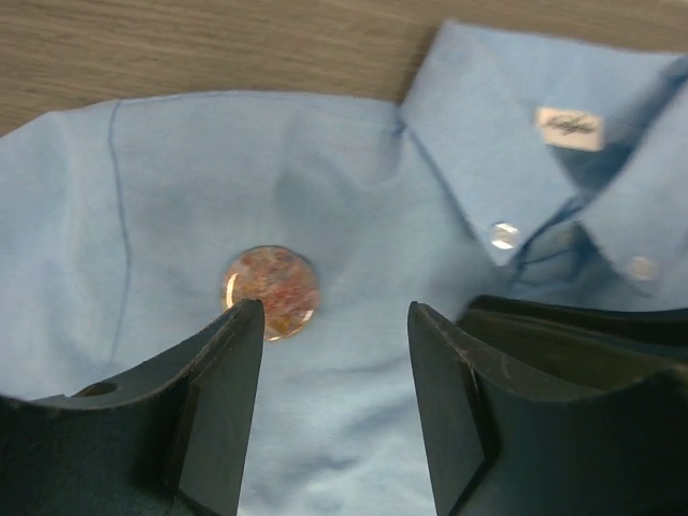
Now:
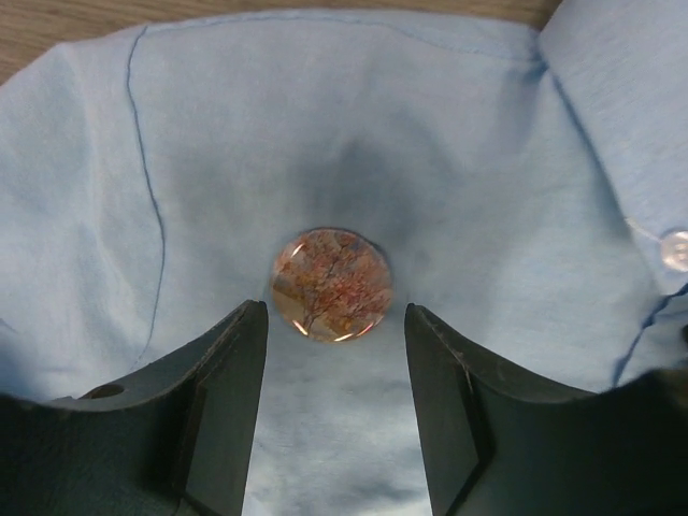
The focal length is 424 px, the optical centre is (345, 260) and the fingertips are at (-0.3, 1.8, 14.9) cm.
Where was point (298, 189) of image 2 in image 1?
[242, 215]
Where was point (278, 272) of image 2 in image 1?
[227, 285]
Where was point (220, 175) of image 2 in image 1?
[182, 206]
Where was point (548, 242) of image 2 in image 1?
[422, 244]
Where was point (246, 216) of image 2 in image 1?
[201, 239]
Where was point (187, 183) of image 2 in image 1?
[154, 213]
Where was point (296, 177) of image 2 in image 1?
[240, 206]
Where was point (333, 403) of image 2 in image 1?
[277, 394]
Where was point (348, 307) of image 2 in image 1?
[285, 308]
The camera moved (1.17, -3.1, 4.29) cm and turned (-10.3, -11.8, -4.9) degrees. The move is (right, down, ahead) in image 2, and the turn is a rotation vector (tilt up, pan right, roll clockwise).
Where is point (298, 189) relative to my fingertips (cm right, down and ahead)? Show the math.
Match in image 1: (242, 215)
Lens distortion: small
With the camera's turn undone = (242, 215) rotated by (10.3, 11.8, 4.9) degrees = (337, 133)
Disparity in y = 133 - 189 = -56 px
Pixels from centre = 133 - 260 = -127 px
Depth = (focal length * move down - pixels from centre * move ahead) / disparity = (424 * (-3.1) - (-127) * 4.29) / (-56) = (-1314.4 - (-544.83)) / (-56) = -769.57 / (-56) = 13.7 cm
Right of the camera = (x - centre x) * depth / focal length = (298 - 345) * 13.7 / 424 = -1.5 cm
Down from the camera = (y - centre y) * depth / focal length = (189 - 260) * 13.7 / 424 = -2.3 cm
Offset = (right, down, depth) - fingertips = (-1.5, -2.3, 13.7) - (-0.3, 1.8, 14.9) = (-1.2, -4.1, -1.2) cm
Between the fingers? no
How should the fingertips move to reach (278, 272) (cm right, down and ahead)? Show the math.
Match in image 1: (227, 285)
Lens distortion: small
With the camera's turn undone = (227, 285) rotated by (10.3, 11.8, 4.9) degrees = (318, 203)
Disparity in y = 203 - 272 = -69 px
Pixels from centre = 203 - 260 = -57 px
Depth = (focal length * move down - pixels from centre * move ahead) / disparity = (424 * (-3.1) - (-57) * 4.29) / (-69) = (-1314.4 - (-244.53)) / (-69) = -1069.87 / (-69) = 15.5 cm
Right of the camera = (x - centre x) * depth / focal length = (278 - 345) * 15.5 / 424 = -2.4 cm
Down from the camera = (y - centre y) * depth / focal length = (272 - 260) * 15.5 / 424 = 0.4 cm
Offset = (right, down, depth) - fingertips = (-2.4, 0.4, 15.5) - (-0.3, 1.8, 14.9) = (-2.1, -1.4, 0.6) cm
Between the fingers? maybe
